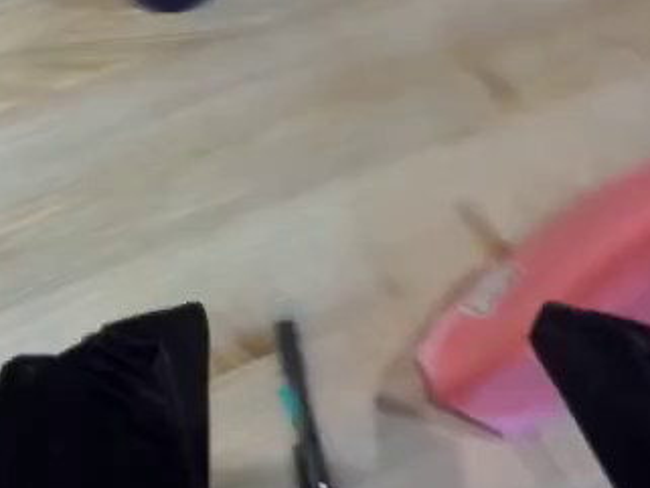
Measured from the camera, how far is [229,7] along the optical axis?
0.540m

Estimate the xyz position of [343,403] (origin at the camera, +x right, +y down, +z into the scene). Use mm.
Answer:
(10, 96, 448)

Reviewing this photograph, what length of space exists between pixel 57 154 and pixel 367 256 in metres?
0.217

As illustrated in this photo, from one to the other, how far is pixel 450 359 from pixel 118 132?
0.260m

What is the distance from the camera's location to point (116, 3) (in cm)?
52.8

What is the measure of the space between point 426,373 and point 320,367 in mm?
62

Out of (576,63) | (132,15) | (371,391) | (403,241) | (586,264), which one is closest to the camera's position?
(586,264)

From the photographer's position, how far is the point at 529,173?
1.721 ft

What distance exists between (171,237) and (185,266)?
2.2 cm

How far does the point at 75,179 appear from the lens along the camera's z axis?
0.474 metres

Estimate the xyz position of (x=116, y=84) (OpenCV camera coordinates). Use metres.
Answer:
(-0.146, -0.112, 0.504)

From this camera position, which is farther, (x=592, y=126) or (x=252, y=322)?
(x=592, y=126)

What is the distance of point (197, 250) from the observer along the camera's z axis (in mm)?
468

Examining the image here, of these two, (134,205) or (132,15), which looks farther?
(132,15)

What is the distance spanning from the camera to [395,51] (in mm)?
546

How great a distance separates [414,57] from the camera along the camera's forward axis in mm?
546

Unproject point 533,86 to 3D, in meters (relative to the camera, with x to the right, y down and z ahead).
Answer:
(0.143, -0.110, 0.551)

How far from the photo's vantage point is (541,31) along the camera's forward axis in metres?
0.570

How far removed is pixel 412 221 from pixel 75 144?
23.0 cm

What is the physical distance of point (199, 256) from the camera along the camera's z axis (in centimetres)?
46.7

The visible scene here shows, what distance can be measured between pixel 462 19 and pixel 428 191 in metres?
0.142

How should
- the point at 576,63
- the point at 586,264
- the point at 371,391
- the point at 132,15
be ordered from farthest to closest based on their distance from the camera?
the point at 576,63 > the point at 132,15 > the point at 371,391 > the point at 586,264

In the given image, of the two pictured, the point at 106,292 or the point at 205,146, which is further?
the point at 205,146
